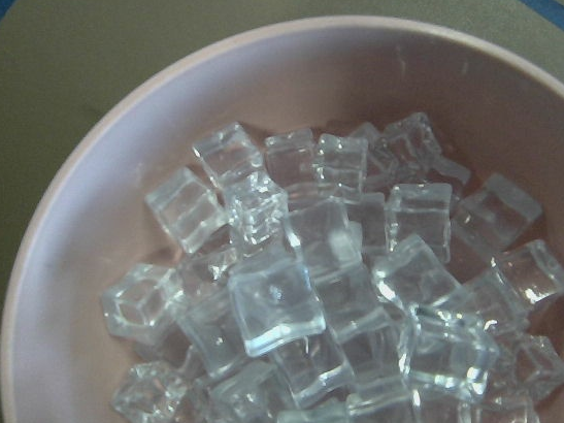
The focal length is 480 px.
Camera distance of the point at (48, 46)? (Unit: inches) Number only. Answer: 9.3
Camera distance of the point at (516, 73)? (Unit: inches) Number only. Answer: 5.4
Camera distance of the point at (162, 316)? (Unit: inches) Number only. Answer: 7.1
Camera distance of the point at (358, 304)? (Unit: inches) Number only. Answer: 6.7
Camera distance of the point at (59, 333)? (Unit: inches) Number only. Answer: 6.2
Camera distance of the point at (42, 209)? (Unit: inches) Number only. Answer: 5.4
